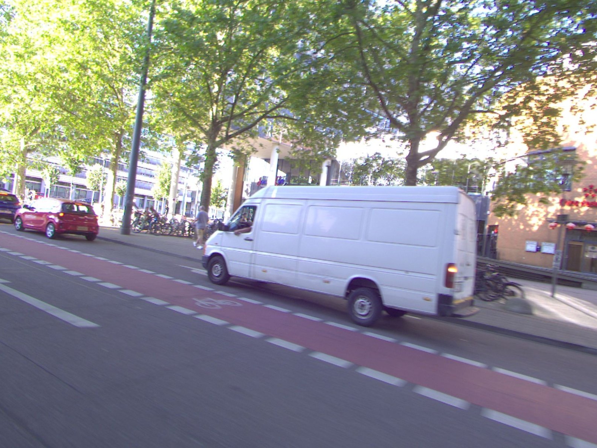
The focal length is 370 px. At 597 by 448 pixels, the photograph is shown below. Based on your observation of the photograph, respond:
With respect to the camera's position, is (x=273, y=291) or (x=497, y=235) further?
(x=497, y=235)

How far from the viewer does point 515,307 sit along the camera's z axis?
9.91 m

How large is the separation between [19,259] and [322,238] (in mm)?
7292

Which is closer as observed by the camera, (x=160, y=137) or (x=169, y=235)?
(x=169, y=235)

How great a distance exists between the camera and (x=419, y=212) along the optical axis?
20.9ft

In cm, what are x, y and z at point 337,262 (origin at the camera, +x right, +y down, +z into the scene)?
(76, 72, 709)

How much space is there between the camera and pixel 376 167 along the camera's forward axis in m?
18.8

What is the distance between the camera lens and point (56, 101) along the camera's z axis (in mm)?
21546

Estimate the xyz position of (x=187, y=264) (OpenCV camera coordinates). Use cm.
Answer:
(-362, 127, 1219)

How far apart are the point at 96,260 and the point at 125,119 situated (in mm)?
17429

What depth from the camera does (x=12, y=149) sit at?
2851cm

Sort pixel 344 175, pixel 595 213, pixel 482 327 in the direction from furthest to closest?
1. pixel 344 175
2. pixel 595 213
3. pixel 482 327

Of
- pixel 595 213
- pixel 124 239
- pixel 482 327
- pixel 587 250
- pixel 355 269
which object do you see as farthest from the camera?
pixel 587 250

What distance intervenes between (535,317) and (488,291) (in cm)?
165

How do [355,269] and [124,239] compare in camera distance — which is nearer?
[355,269]

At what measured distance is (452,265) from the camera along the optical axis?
19.2 ft

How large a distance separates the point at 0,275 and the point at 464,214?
835 cm

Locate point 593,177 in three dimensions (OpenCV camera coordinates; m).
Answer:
(22.12, -3.38, 26.78)

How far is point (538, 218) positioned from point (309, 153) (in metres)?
21.4

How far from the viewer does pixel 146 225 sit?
2074 centimetres

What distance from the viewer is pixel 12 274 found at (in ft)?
23.6

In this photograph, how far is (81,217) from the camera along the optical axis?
14.4m

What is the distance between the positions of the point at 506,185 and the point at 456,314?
576 inches
